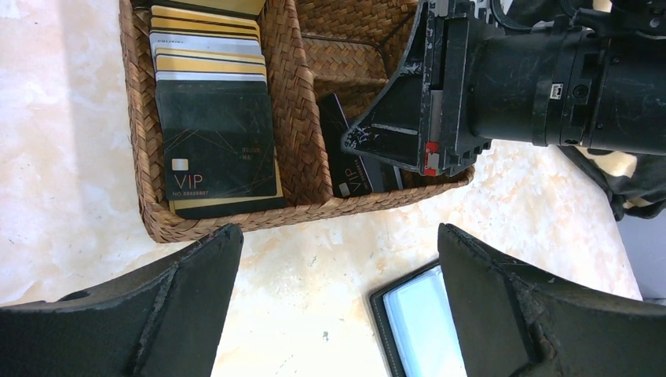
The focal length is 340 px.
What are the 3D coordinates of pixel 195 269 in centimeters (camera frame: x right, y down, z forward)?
(-4.3, 2.4, 10.2)

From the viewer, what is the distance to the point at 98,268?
0.219 meters

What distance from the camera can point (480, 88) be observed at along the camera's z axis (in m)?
0.177

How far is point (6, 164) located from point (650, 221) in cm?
88.5

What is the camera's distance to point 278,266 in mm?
279

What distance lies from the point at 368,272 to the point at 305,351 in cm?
9.0

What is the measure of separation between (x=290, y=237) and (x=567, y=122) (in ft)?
0.695

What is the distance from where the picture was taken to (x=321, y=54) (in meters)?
0.351

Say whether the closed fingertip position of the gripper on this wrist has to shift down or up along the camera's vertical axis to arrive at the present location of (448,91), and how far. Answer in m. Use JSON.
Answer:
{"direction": "up", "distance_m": 0.070}

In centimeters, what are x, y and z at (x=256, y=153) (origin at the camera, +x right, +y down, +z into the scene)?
(-6.7, -2.9, 27.8)

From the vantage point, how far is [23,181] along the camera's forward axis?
0.694ft

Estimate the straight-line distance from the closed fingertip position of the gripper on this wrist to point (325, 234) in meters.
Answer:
0.160

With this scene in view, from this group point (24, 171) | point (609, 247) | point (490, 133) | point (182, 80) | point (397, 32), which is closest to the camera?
point (490, 133)

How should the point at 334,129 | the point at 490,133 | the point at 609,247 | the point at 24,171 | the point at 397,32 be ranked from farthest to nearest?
the point at 609,247, the point at 397,32, the point at 334,129, the point at 24,171, the point at 490,133

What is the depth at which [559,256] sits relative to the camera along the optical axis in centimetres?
48.2

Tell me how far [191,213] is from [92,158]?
0.247 ft

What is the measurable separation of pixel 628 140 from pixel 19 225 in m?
0.333

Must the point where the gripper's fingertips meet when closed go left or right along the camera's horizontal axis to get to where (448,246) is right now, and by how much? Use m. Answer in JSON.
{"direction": "right", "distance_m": 0.044}

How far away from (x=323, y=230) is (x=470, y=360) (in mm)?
205

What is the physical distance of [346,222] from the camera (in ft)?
1.053

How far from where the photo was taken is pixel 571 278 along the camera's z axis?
485 mm

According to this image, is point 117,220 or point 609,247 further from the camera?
point 609,247

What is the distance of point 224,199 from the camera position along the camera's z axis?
263mm

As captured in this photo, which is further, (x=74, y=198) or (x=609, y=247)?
(x=609, y=247)

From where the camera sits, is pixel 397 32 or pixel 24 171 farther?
pixel 397 32

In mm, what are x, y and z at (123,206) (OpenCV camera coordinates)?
(-150, 12, 235)

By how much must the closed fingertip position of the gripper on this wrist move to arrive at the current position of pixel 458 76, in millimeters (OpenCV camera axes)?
(61, -77, 24)
